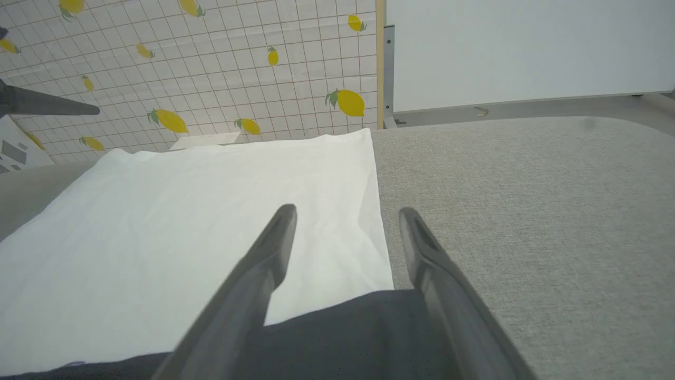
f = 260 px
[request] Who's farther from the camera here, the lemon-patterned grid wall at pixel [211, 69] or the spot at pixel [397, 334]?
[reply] The farther one is the lemon-patterned grid wall at pixel [211, 69].
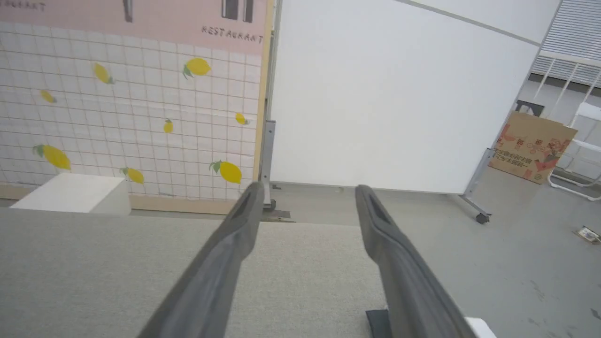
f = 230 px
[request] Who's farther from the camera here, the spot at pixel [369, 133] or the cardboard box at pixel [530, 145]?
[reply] The farther one is the cardboard box at pixel [530, 145].
